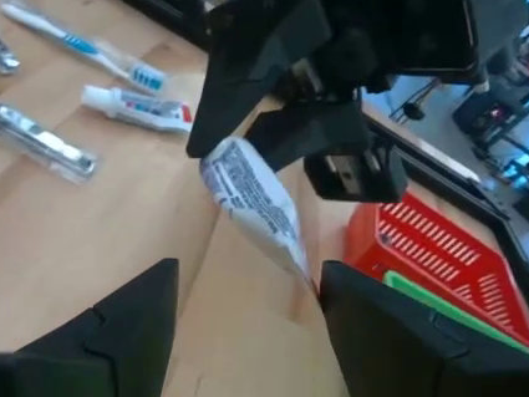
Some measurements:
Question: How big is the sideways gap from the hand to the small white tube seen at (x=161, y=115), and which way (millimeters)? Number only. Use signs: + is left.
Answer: 61

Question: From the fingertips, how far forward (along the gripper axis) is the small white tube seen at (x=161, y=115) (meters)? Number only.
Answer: 0.255

